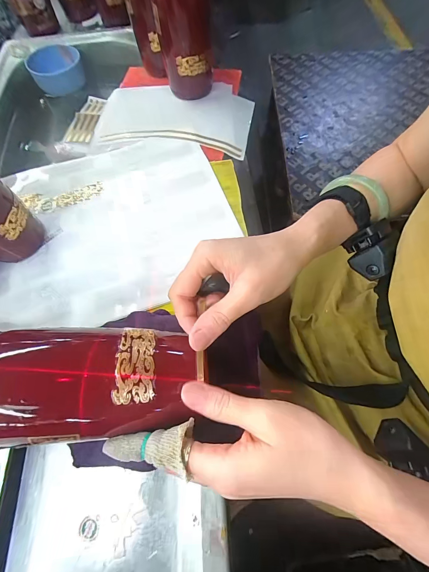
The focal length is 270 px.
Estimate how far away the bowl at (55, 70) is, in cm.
57.5
